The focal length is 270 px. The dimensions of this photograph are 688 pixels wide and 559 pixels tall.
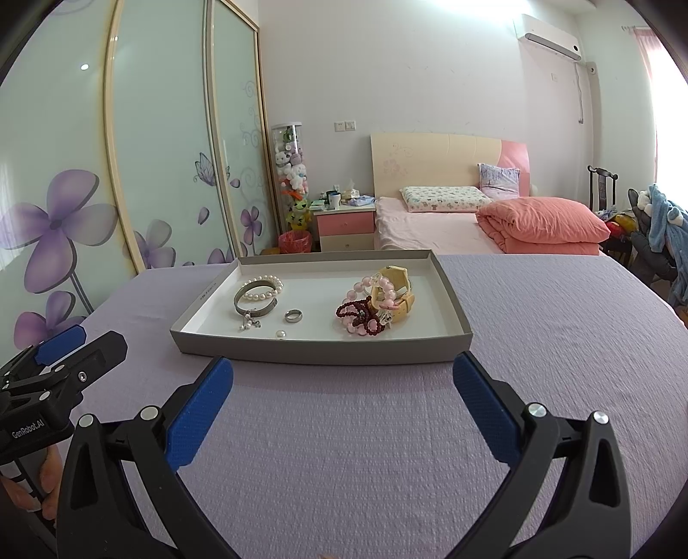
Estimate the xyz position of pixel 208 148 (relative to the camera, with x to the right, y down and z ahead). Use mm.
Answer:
(-771, -745, 1241)

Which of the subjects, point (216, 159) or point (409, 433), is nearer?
point (409, 433)

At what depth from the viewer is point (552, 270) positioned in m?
0.374

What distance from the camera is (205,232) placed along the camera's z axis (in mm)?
1277

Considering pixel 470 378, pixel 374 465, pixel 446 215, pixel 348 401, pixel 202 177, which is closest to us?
pixel 470 378

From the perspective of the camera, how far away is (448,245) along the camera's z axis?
1.246 meters

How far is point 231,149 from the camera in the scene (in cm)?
147.4

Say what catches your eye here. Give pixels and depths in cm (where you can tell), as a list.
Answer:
- yellow watch (397, 283)
- pearl bracelet (263, 295)
- loose pearl (281, 333)
- shallow grey tray (318, 352): 24.0 cm
- ring (293, 316)

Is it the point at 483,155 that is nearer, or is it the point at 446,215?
the point at 446,215

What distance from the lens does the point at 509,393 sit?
0.232 ft

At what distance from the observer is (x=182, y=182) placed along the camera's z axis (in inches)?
41.62

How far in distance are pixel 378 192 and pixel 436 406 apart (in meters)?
2.129

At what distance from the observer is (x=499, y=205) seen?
120.6 cm

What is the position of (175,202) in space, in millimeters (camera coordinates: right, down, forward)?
(-780, -357, 1020)

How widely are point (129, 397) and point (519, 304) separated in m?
0.501

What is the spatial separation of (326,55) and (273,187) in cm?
132.3

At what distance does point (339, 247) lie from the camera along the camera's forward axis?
2102 mm

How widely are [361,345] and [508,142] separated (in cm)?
253.3
